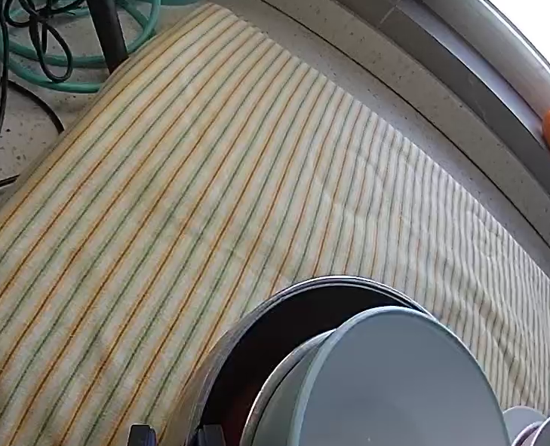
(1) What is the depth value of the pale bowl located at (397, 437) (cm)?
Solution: Approx. 14.1 centimeters
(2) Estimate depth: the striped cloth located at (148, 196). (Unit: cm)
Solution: Approx. 22.6 centimeters
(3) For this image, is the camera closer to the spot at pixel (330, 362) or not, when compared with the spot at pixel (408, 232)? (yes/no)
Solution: Yes
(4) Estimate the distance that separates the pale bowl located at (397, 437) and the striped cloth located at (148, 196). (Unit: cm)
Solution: Approx. 15.9 centimeters
